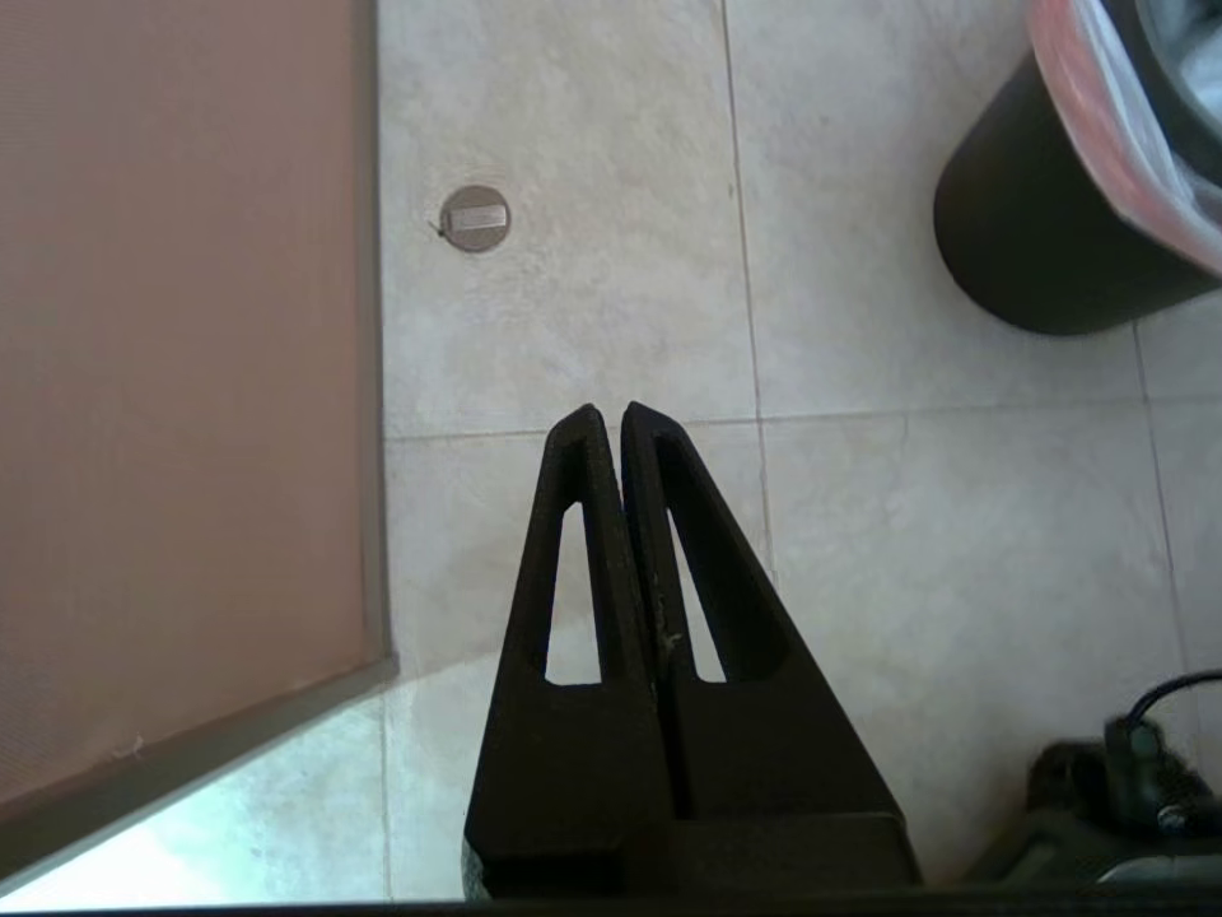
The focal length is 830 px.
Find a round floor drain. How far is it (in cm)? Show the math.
Location: (475, 218)
Edge pixels: (441, 219), (509, 219)
Apparent size = 509 − 441 = 68 px
Physical size ≈ 5.8 cm
Distance from the camera = focal length × physical size ÷ apparent size = 830 × 5.8 ÷ 68 = 70.8 cm
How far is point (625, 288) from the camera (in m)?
0.68
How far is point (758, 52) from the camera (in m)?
0.70
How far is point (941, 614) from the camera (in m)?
0.63
